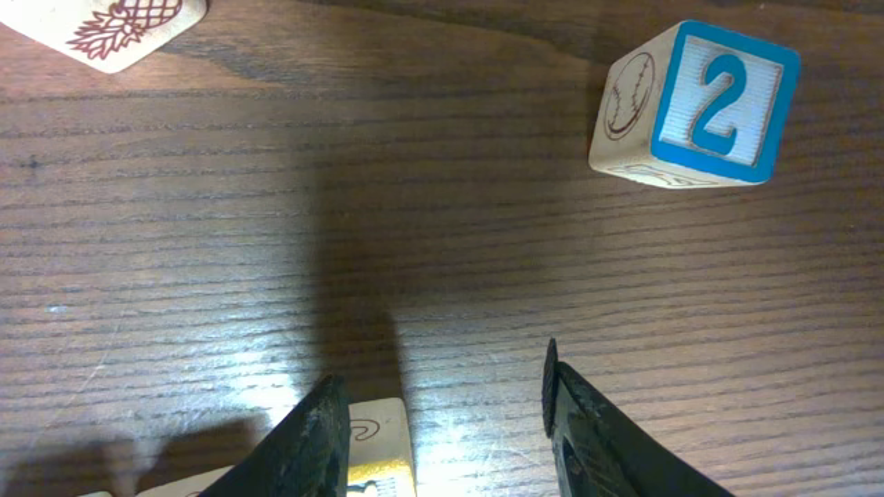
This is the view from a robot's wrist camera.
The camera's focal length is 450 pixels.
three-part gripper move to the block at (700,84) = 2.2 inches right / 2.5 inches up / 1.1 inches forward
